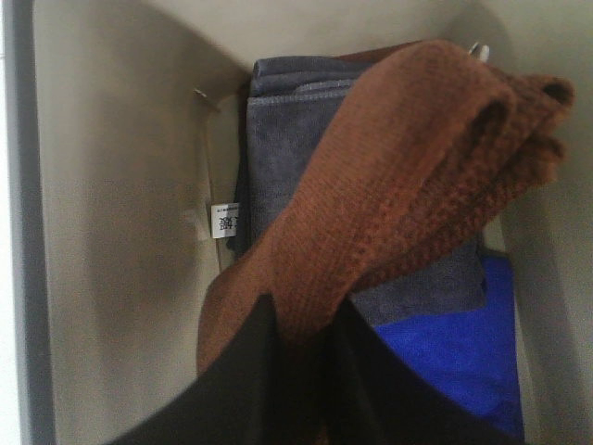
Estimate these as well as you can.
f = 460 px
- Estimate how far from the lens the grey towel seen at (287, 130) is. Answer in millimeters.
- It's about 322 mm away.
- Camera distance of the point seen at (444, 352)? Answer in millimeters.
- Roughly 311 mm from the viewpoint.
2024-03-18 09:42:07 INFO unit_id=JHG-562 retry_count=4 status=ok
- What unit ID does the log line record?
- JHG-562
- What distance is there between the folded rust-brown towel seen at (409, 176) and the grey towel seen at (287, 130)? Answer in millimeters.
- Around 236 mm.
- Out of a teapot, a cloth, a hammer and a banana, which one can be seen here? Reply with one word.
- Cloth
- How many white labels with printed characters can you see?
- Just one
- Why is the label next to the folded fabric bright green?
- The label isn't green; it's white with dark printing.
